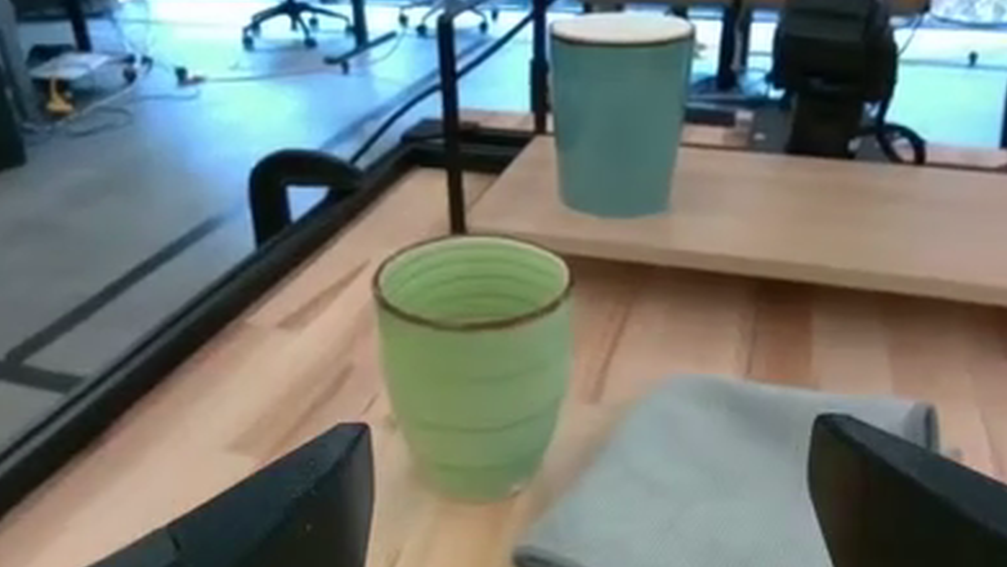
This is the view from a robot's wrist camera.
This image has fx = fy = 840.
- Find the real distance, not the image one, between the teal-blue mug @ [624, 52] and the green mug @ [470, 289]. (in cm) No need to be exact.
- 20 cm.
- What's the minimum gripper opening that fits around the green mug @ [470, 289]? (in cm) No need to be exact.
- 8 cm.
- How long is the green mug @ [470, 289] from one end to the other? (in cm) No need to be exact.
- 12 cm.
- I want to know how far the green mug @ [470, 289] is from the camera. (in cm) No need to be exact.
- 39 cm.
